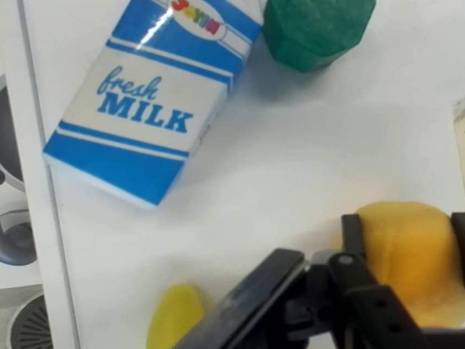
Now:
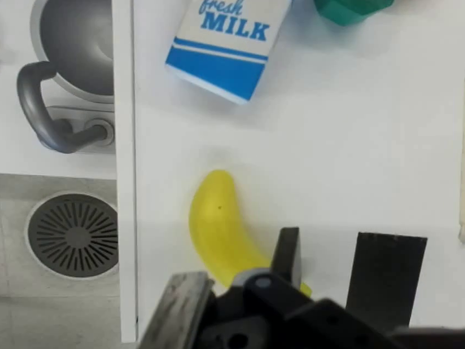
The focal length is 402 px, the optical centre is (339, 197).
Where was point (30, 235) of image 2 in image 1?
[13, 344]
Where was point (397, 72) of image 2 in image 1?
[374, 128]
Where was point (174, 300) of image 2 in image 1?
on the gripper
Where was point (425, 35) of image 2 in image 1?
[399, 81]
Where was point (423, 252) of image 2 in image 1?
hidden
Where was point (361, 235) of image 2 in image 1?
hidden
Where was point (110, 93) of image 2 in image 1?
hidden
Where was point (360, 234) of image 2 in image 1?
hidden
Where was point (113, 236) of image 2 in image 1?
hidden
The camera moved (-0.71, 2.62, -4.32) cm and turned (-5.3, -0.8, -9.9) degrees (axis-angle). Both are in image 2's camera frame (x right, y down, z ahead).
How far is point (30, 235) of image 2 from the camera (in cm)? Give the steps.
Match in image 1: (13, 344)
Lens distortion: small
Without the rotation = (13, 344) rotated by (5.3, 0.8, 9.9) degrees = (13, 247)
Shift in x = 13 - 30 = -17 px
Pixels from centre = 13 - 339 = -326 px
Depth = (focal length · move right - pixels from centre · move ahead) / shift = (402 · (-0.71) - (-326) · (-4.32)) / (-17) = (-285.42 - 1408.32) / (-17) = -1693.74 / (-17) = 99.6 cm
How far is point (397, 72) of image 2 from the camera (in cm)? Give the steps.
Match in image 1: (374, 128)
Lens distortion: small
Without the rotation = (374, 128) rotated by (5.3, 0.8, 9.9) degrees = (395, 97)
Shift in y = 97 - 72 = 25 px
Pixels from centre = 97 - 197 = -100 px
Depth = (focal length · move down - pixels from centre · move ahead) / shift = (402 · 2.62 - (-100) · (-4.32)) / 25 = (1053.24 - 432) / 25 = 621.24 / 25 = 24.8 cm
